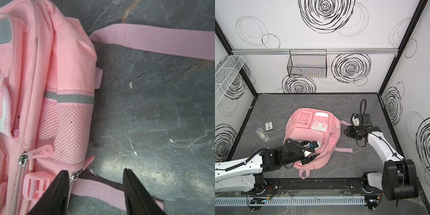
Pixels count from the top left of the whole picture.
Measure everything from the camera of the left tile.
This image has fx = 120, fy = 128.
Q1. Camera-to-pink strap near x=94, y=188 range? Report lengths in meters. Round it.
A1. 0.21

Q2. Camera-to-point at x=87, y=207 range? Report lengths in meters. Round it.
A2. 0.22

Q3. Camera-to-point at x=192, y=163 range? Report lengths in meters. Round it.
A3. 0.15

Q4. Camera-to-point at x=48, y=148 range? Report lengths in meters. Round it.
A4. 0.14

